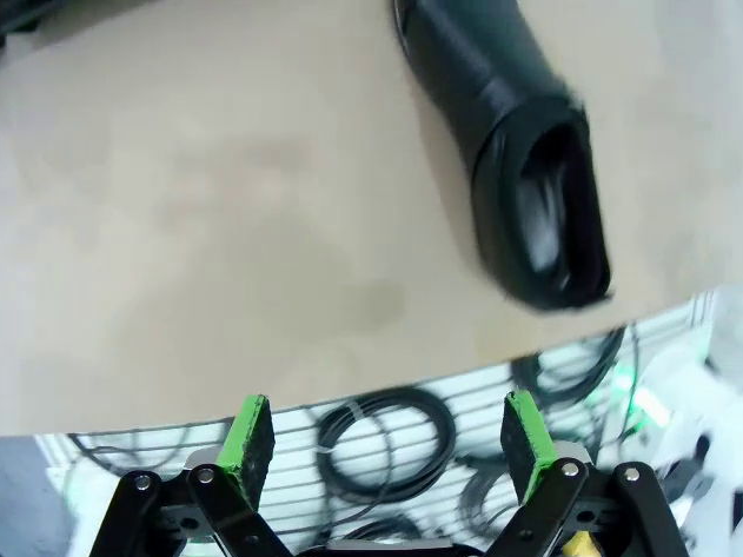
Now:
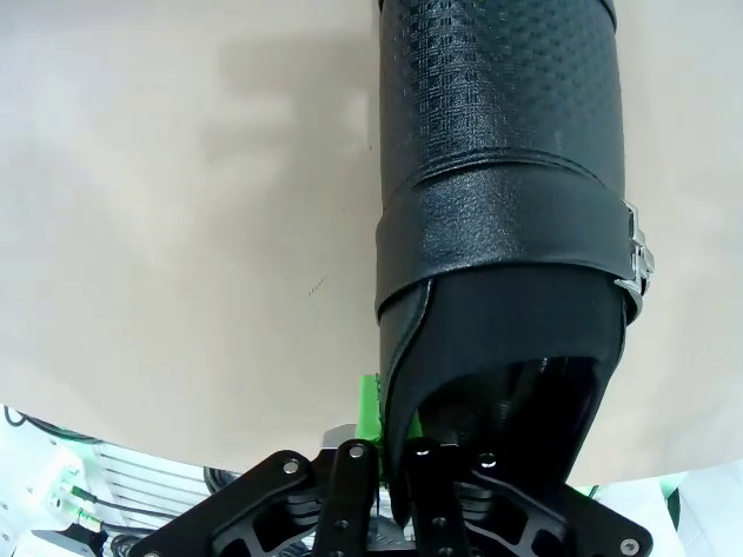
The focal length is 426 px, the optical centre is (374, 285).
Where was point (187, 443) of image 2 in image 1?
[333, 376]
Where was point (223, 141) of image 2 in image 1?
[326, 135]
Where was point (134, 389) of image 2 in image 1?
[284, 341]
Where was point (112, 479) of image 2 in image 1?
hidden
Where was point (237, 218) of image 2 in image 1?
[345, 179]
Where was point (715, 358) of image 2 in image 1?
[665, 194]
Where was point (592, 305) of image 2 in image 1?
[554, 123]
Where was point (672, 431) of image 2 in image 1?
[663, 259]
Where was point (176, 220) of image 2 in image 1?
[304, 193]
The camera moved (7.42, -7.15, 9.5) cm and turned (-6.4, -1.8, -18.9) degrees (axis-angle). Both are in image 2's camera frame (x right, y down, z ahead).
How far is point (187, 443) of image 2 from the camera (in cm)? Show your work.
In image 1: (333, 376)
Lens distortion: too large to triangulate
Depth by eye ~ 22.1 cm
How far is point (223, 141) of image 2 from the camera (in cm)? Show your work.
In image 1: (326, 135)
Lens distortion: too large to triangulate
Depth by eye ~ 15.3 cm
